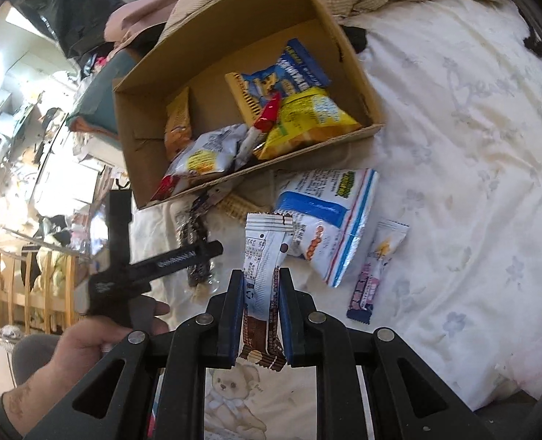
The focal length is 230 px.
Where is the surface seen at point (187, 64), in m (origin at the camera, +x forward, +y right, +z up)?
(0.237, -0.111, 0.213)

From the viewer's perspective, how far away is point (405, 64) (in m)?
0.193

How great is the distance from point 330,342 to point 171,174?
24.0 cm

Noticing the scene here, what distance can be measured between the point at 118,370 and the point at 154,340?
0.066 ft

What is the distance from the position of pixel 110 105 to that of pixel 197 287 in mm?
603

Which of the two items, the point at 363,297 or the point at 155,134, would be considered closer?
the point at 363,297

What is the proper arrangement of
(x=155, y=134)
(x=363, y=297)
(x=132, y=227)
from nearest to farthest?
(x=363, y=297)
(x=155, y=134)
(x=132, y=227)

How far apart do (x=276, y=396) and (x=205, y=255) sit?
0.166m

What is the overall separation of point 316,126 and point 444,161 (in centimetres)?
12.8

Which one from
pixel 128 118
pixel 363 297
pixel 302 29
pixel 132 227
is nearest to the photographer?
pixel 363 297

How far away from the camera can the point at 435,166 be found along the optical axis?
0.165 metres

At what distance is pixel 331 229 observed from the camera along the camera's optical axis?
167mm

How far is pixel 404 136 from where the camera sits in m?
0.187

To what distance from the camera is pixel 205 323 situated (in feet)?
0.240

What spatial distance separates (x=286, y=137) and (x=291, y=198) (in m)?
0.057

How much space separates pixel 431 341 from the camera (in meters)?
0.130

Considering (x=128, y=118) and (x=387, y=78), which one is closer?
(x=387, y=78)

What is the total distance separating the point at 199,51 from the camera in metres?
0.220

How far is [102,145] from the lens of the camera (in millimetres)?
728

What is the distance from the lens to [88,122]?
40.9 centimetres

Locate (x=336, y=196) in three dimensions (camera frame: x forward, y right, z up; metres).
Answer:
(0.177, 0.054, 0.019)

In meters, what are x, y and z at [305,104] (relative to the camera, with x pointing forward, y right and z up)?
(0.180, 0.032, 0.103)

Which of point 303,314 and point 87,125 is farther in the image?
point 87,125
